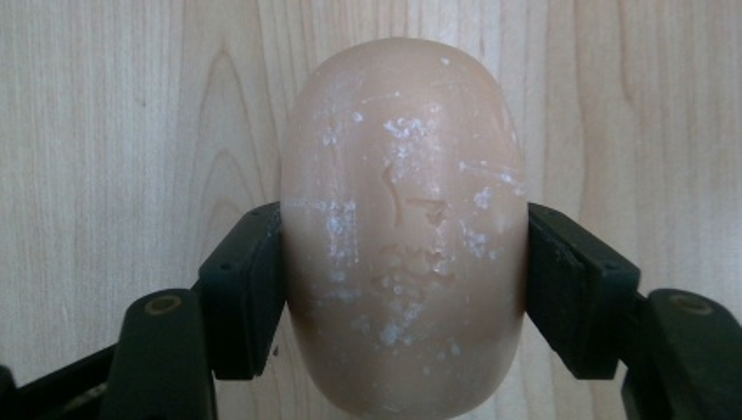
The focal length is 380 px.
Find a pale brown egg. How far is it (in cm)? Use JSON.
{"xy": [405, 209], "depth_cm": 7.1}
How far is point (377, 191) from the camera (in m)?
0.072
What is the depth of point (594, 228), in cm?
12.1
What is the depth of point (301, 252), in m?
0.078
